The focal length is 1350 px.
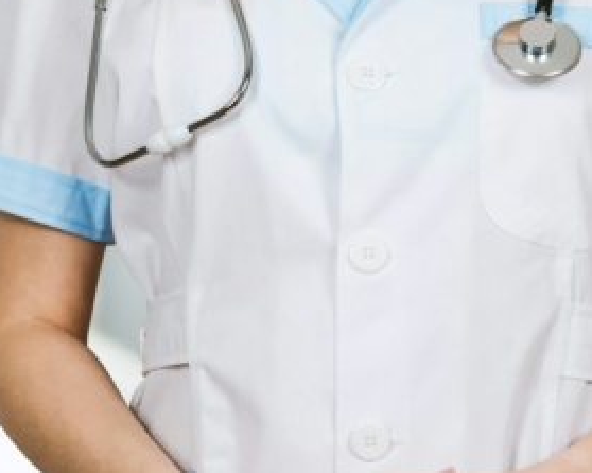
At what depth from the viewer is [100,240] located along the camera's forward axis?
816 mm

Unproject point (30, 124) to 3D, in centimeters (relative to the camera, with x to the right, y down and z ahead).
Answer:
(-15, -7, 80)

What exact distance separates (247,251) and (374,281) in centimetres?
7

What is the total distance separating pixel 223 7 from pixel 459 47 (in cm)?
13

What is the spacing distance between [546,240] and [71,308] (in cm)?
29

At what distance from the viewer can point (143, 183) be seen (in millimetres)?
758

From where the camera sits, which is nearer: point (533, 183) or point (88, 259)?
point (533, 183)

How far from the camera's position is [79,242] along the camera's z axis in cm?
81

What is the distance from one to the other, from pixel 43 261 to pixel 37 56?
0.39 feet

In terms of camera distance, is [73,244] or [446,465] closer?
[446,465]

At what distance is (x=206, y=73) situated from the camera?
72 centimetres

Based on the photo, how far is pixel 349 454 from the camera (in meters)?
0.69

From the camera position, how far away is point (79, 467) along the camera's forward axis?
0.74 metres

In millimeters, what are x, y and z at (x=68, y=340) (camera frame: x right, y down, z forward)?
(-128, 59, 781)

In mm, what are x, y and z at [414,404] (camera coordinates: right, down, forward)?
(60, 85, 687)

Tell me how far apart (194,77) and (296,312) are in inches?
5.4

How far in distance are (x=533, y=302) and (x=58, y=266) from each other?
0.29 m

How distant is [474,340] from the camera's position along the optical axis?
0.69m

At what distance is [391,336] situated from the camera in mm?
687

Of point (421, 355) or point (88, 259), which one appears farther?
point (88, 259)

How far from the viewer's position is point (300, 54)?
709 millimetres
